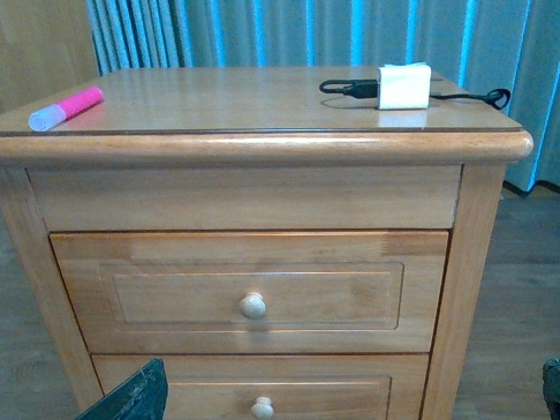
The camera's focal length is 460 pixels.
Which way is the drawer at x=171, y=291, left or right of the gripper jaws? Left
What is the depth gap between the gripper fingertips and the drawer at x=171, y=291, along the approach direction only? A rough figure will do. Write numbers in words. Three hundred two millimetres
